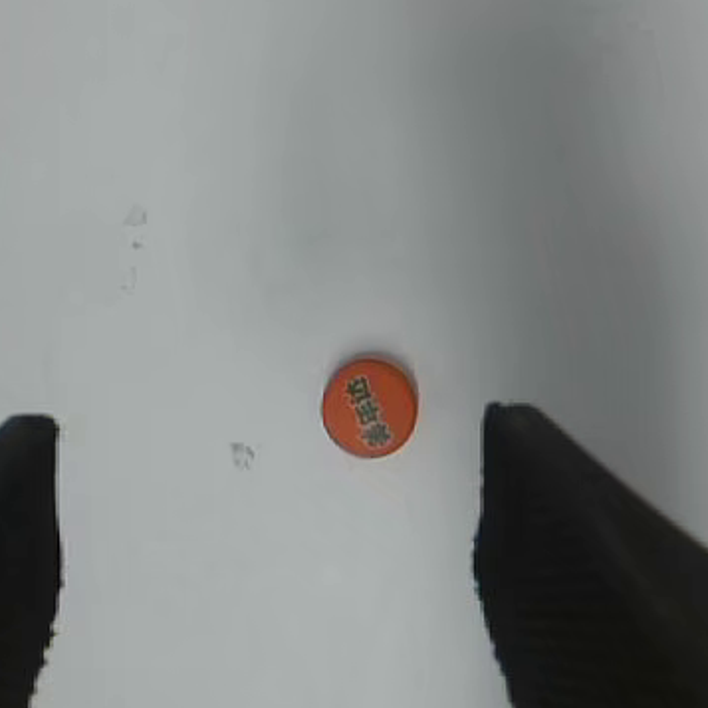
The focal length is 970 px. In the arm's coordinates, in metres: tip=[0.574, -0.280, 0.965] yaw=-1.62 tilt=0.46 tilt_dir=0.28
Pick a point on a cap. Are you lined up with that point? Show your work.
Cap: pixel (369, 407)
Where the gripper would land: (351, 373)
Offset right in the image ≈ 0.004 m
Offset up in the image ≈ -0.010 m
Image right, in the arm's axes = (cos(yaw), sin(yaw)) = (cos(-1.62), sin(-1.62)) = (-0.049, -0.999)
Image up, in the arm's axes = (-sin(yaw), cos(yaw)) = (0.999, -0.049)
Move = offset right · image right + offset up · image up = 0.004 · (-0.049, -0.999) + (-0.010) · (0.999, -0.049) = (-0.010, -0.004) m
Target = tip + move = (0.574, -0.280) + (-0.010, -0.004) = (0.564, -0.284) m
Distance to move = √((-0.010)² + (-0.004)²) = 0.011 m
Lined up (within 0.02 m)? 0.011 < 0.02, so yes
